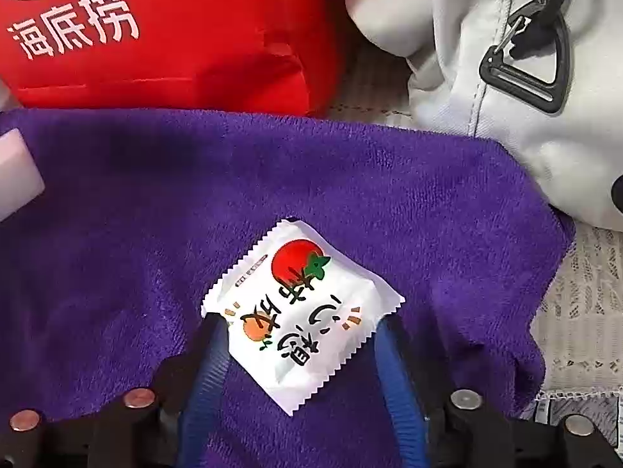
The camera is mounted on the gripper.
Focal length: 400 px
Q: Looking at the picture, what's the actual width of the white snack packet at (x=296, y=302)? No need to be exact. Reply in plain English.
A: For the white snack packet at (x=296, y=302), the width is 6 cm.
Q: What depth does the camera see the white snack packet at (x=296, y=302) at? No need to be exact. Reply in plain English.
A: Relative to the camera, the white snack packet at (x=296, y=302) sits at a depth of 15 cm.
